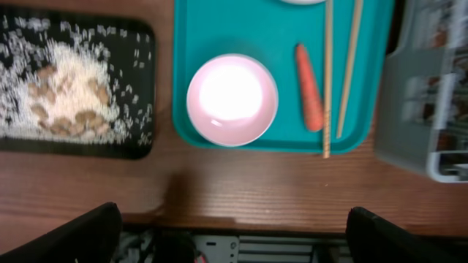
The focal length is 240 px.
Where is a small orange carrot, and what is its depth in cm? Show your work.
Location: (312, 109)
Edge pixels: (304, 47), (315, 131)
Size in the image = sqrt((315 - 304)^2 + (131 - 47)^2) = 85 px
Physical size ≈ 12.2 cm
Depth = focal length * physical size / size in the image = 240 * 12.2 / 85 = 34.4 cm
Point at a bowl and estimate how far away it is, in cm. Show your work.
Location: (232, 91)
Edge pixels: (232, 54), (232, 146)
Size in the image = 146 - 54 = 92 px
Physical size ≈ 12.0 cm
Depth = focal length * physical size / size in the image = 240 * 12.0 / 92 = 31.3 cm
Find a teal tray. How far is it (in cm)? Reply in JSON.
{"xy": [257, 28], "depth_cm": 34.0}
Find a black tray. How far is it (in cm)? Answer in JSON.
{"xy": [139, 77], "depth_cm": 34.1}
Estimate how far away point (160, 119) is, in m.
0.36
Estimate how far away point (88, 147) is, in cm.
35.4
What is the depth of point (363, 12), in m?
0.34
